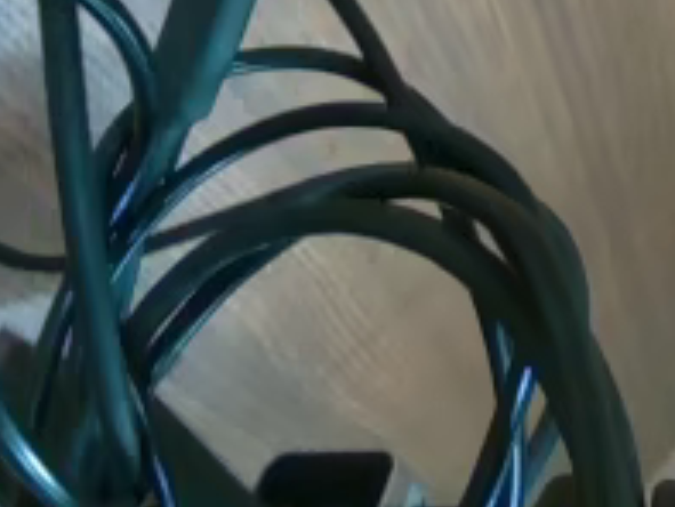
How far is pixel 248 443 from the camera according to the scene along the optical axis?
0.43 meters

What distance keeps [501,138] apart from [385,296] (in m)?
0.07

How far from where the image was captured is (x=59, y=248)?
1.013ft

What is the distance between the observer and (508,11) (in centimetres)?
37.2

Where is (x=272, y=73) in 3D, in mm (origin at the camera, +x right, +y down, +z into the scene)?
(-17, -50, 318)

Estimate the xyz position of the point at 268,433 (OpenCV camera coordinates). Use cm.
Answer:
(-2.2, 6.5, 43.3)

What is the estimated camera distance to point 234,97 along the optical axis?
1.037 ft

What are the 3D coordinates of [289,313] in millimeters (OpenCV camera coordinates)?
(-14, 20, 396)

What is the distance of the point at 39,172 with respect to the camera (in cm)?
29.3

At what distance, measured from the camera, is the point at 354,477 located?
0.992 feet

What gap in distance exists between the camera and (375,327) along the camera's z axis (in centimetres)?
43.7

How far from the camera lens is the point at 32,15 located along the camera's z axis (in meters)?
0.27

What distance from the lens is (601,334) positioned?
1.938 feet
